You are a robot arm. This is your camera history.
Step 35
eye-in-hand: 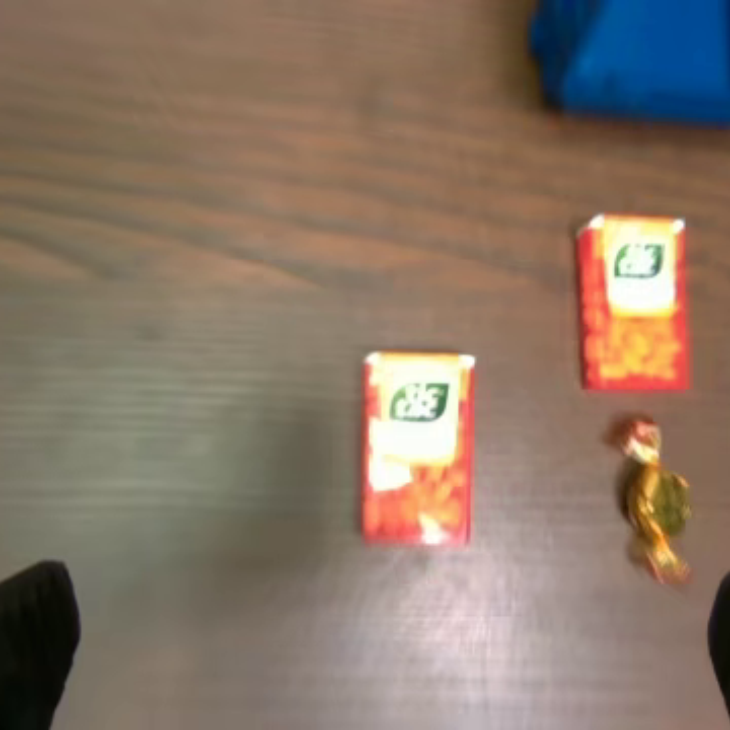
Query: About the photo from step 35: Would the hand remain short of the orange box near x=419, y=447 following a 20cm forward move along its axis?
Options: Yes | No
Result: No
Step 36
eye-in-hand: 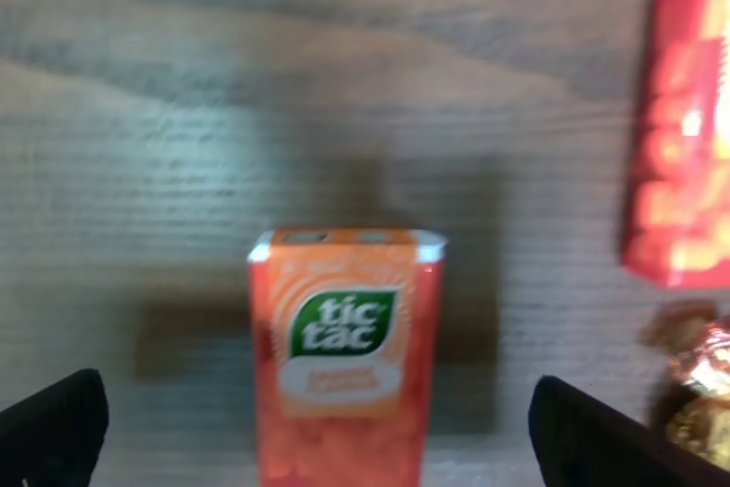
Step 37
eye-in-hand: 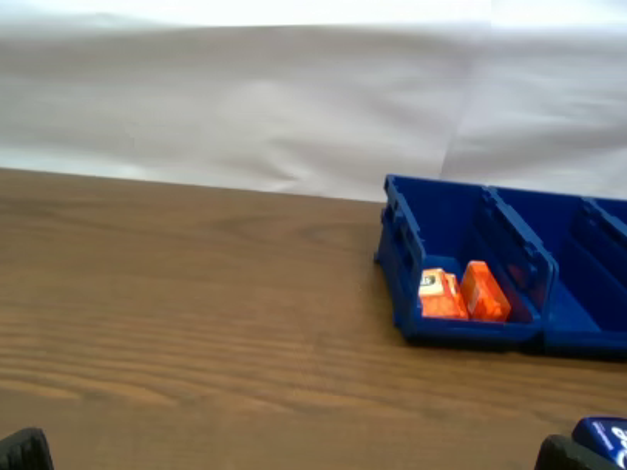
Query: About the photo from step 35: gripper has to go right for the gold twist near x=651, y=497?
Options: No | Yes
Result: Yes
